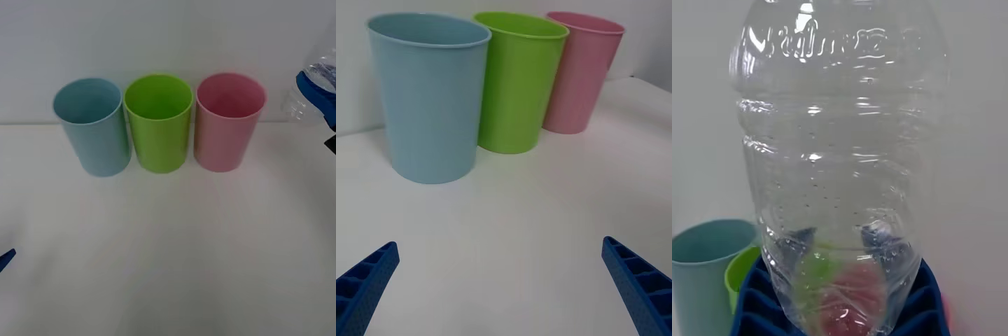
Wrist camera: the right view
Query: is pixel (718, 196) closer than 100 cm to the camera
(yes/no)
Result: Yes
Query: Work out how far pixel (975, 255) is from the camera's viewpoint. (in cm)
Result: 43.0
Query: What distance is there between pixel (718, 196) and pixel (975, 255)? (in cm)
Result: 61.0
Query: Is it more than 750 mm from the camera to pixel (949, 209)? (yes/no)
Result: No
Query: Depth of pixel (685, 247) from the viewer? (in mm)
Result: 538
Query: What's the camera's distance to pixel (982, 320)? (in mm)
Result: 431
